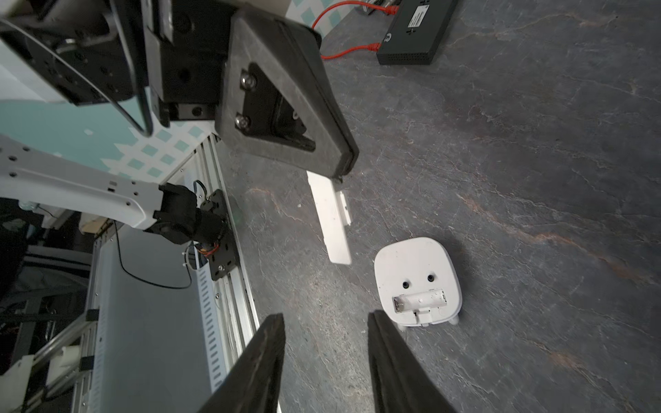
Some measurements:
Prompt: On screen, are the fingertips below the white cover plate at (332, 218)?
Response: yes

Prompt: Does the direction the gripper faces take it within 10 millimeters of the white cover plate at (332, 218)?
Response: no

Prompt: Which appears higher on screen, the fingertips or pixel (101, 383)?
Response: the fingertips

